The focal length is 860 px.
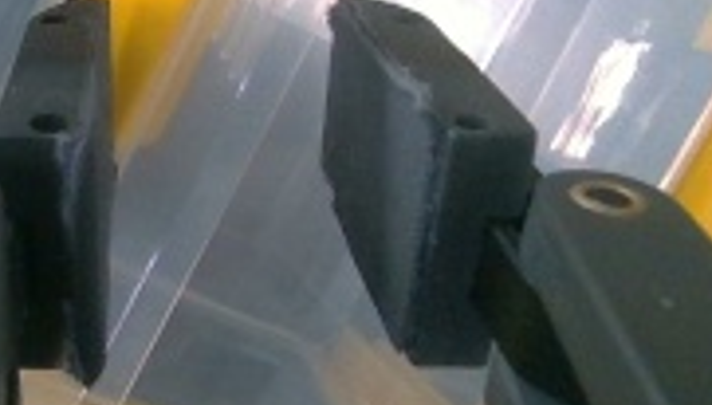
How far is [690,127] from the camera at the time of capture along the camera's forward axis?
0.138 m

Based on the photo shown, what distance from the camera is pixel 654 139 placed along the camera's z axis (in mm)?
136

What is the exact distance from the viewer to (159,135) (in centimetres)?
9.8

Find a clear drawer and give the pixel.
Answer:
(257, 265)

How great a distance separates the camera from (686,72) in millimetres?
134
